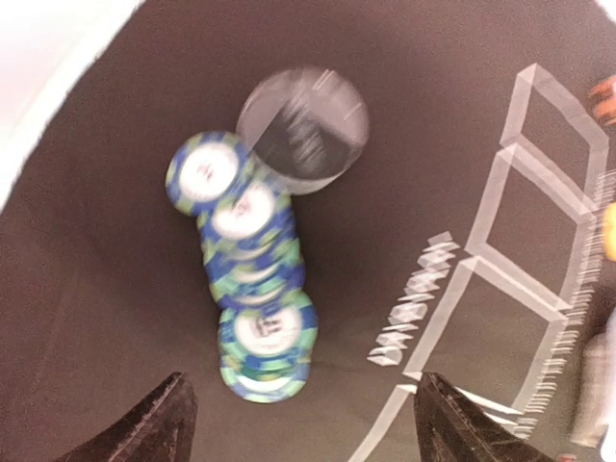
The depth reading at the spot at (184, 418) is 8.8 centimeters.
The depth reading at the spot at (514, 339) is 16.1 centimeters.
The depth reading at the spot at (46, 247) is 13.6 centimeters.
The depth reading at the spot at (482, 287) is 16.0 centimeters.
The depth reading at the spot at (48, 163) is 14.0 centimeters.
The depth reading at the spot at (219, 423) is 14.0 centimeters.
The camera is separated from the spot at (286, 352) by 13.3 centimeters.
